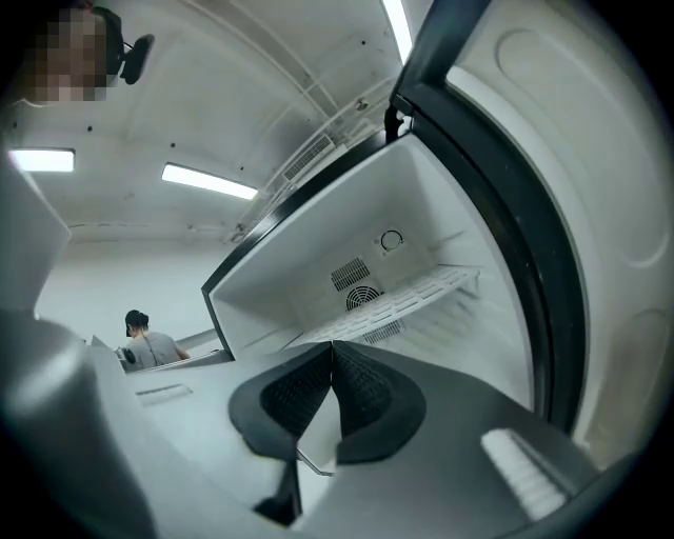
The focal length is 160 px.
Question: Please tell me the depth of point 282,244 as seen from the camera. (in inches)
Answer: The camera is 8.6 inches from point 282,244.

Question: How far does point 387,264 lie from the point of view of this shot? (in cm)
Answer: Maybe 33.6 centimeters.

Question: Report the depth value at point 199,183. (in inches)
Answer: Somewhere near 52.2 inches.

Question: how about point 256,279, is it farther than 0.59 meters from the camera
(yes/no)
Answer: No.

